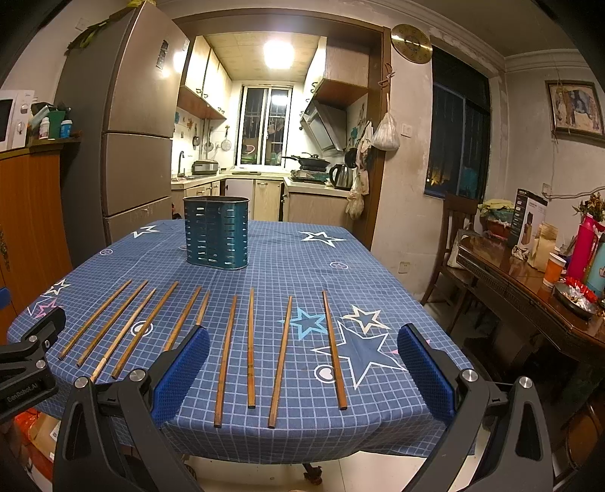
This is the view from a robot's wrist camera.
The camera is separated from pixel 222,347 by 261 millimetres.
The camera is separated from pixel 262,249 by 595 millimetres.
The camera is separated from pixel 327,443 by 174 millimetres.
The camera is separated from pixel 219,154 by 3146 millimetres.
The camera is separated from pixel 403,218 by 1516 millimetres.
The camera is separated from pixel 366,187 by 1478 millimetres.
